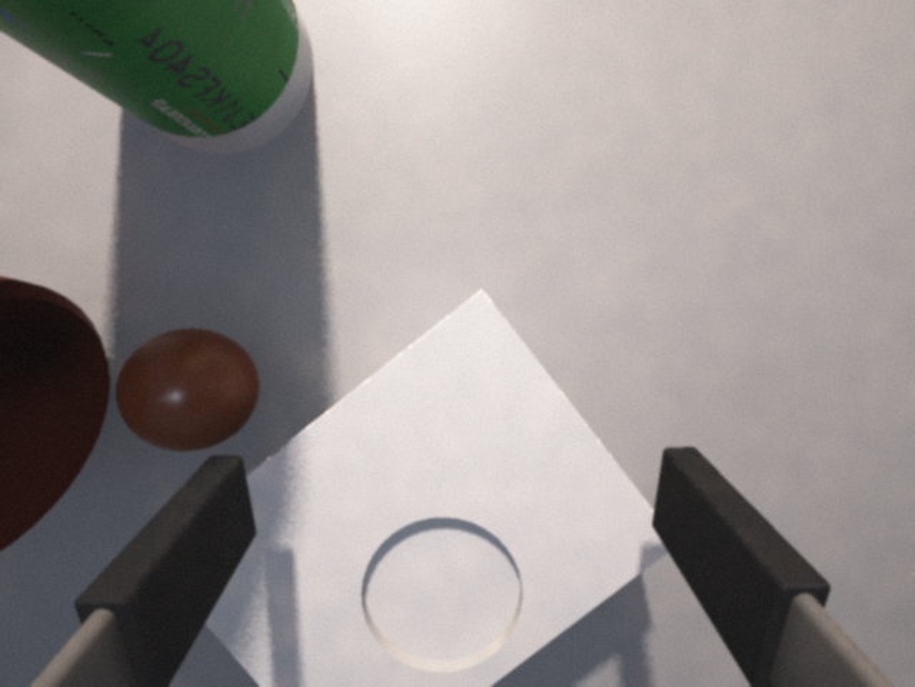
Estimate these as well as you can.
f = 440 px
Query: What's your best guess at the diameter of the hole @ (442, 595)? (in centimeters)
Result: ~4.7 centimeters
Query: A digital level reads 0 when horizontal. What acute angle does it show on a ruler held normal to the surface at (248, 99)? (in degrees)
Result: ~0 degrees
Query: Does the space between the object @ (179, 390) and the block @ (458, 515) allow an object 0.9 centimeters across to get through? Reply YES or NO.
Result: YES
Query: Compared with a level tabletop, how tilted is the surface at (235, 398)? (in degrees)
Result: ~66 degrees
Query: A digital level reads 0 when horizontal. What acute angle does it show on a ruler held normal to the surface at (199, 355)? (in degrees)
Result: ~38 degrees
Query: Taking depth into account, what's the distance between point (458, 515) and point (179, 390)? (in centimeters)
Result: ~8.7 centimeters
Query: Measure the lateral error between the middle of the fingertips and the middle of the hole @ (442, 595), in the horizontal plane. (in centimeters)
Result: ~4.1 centimeters
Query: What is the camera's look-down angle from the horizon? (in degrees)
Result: ~86 degrees
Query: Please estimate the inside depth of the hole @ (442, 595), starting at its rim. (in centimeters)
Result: ~0.4 centimeters
